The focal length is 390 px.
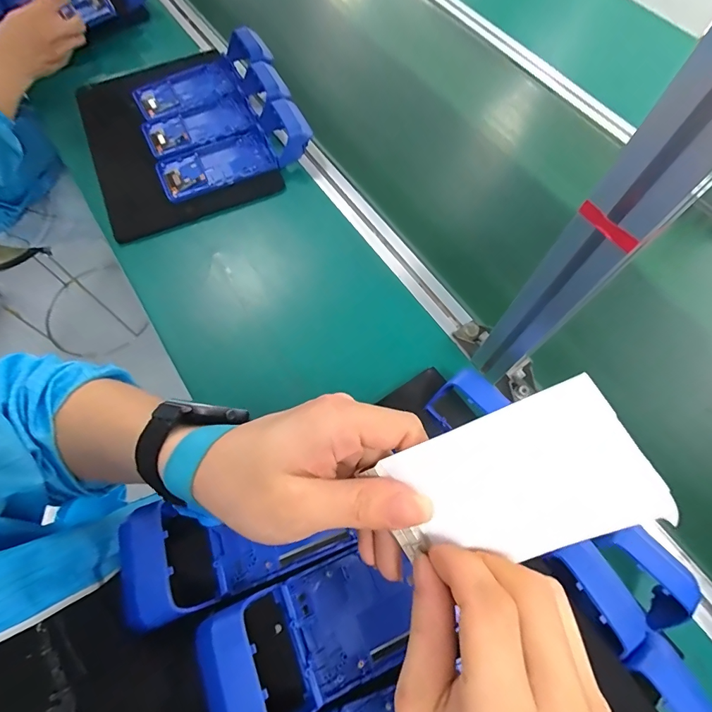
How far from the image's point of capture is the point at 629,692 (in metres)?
0.303

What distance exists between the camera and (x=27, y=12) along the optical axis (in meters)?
0.564

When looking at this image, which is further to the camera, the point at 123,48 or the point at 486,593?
the point at 123,48

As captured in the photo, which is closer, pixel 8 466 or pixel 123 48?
pixel 8 466

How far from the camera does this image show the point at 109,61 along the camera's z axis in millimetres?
764

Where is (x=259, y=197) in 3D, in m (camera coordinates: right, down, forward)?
(-0.146, -0.239, 0.592)

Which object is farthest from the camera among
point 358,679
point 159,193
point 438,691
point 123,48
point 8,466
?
point 123,48

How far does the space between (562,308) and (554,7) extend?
1.829 meters

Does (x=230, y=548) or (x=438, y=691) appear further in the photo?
(x=230, y=548)

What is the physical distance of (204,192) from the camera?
0.580 meters

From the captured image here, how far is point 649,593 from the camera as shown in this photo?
0.373 metres

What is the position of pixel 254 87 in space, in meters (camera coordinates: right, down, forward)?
(-0.168, -0.446, 0.652)

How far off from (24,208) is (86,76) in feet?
1.036

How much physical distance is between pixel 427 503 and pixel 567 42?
202.2 cm

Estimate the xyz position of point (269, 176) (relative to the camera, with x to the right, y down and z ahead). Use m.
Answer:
(-0.131, -0.271, 0.594)

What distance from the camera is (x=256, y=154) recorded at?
1.956 feet

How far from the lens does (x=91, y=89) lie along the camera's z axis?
0.711 metres

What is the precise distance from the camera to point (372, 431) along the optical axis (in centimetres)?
18.7

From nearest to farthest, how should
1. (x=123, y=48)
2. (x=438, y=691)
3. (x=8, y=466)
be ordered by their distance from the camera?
1. (x=438, y=691)
2. (x=8, y=466)
3. (x=123, y=48)

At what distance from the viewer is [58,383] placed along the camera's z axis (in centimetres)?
28.4

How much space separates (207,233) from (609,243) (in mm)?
533

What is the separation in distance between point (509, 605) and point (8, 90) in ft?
2.943
